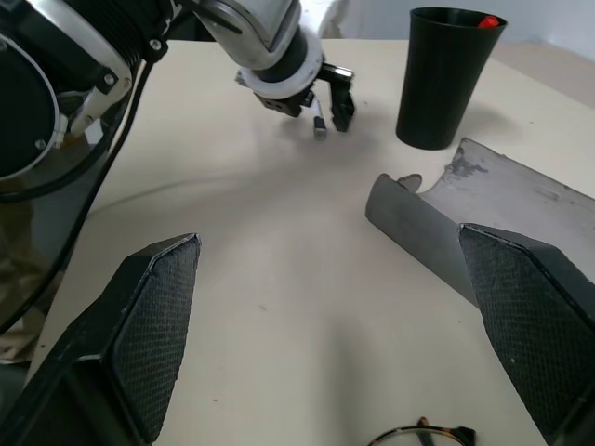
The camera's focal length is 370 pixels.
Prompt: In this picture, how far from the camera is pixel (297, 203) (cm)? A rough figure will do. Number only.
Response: 29

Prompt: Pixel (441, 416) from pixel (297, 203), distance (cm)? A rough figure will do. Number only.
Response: 17

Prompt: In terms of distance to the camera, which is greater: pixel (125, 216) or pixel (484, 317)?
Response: pixel (125, 216)

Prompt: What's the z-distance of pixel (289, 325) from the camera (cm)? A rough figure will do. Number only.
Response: 21

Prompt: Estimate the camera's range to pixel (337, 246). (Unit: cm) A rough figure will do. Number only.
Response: 26

